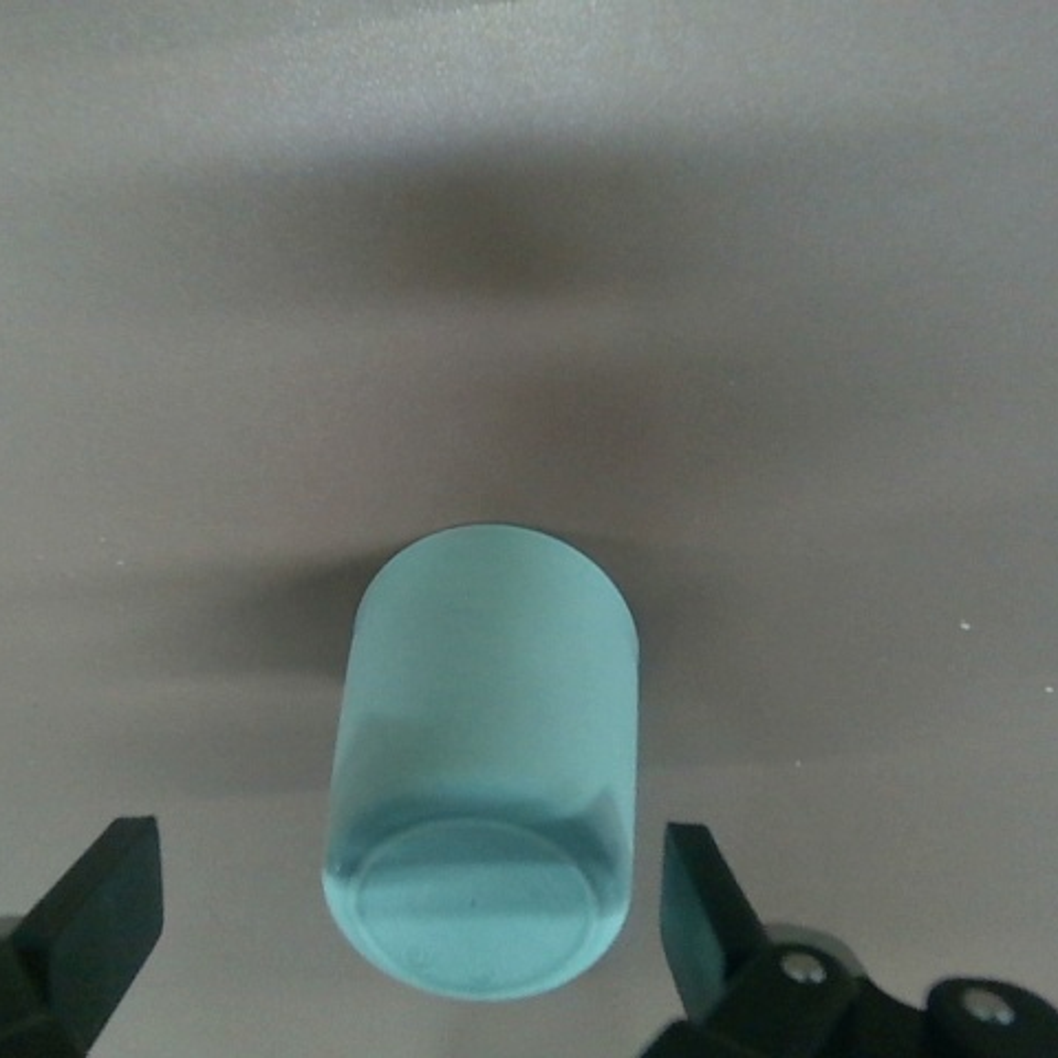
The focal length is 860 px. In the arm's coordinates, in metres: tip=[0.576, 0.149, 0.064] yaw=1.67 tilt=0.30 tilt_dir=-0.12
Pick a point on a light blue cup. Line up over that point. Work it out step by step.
Light blue cup: pixel (479, 858)
Where the gripper would land: (421, 842)
Offset right in the picture ≈ 0.012 m
Offset up in the picture ≈ 0.009 m
Picture right, in the arm's axes = (cos(yaw), sin(yaw)) = (cos(1.67), sin(1.67)) = (-0.099, 0.995)
Picture up, in the arm's axes = (-sin(yaw), cos(yaw)) = (-0.995, -0.099)
Move = offset right · picture right + offset up · picture up = 0.012 · (-0.099, 0.995) + 0.009 · (-0.995, -0.099) = (-0.010, 0.011) m
New position = tip + move = (0.576, 0.149) + (-0.010, 0.011) = (0.566, 0.160) m
Length of the move = √((-0.010)² + 0.011²) = 0.015 m
Lined up to begin with (within 0.02 m)? 0.015 < 0.02, so yes
